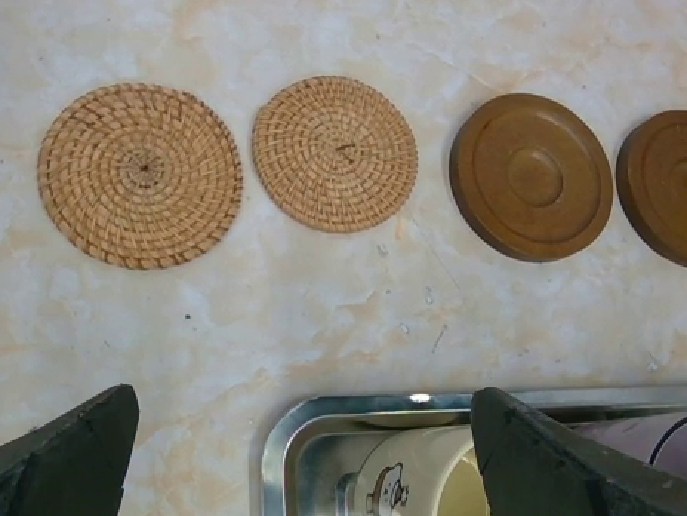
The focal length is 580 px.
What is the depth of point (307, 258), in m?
0.326
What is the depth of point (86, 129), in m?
0.309
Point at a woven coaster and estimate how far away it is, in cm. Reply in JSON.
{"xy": [139, 180], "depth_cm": 31.0}
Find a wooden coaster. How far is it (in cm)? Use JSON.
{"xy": [527, 168], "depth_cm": 36.1}
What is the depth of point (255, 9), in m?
0.349
